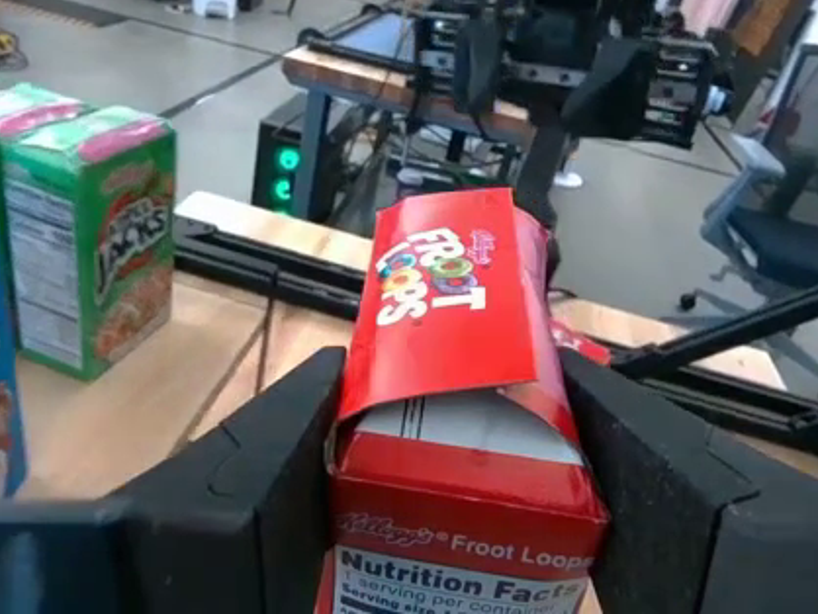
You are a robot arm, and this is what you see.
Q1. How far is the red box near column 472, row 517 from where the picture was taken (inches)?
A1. Roughly 3.1 inches.

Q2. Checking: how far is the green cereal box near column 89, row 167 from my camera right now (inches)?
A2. Somewhere near 10.7 inches.

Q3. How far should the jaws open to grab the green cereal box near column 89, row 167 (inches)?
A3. 3.1 inches, roughly.

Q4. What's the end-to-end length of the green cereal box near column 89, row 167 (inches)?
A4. 5.2 inches or so.

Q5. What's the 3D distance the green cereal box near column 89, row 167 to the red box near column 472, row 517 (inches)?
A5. ~9.8 inches

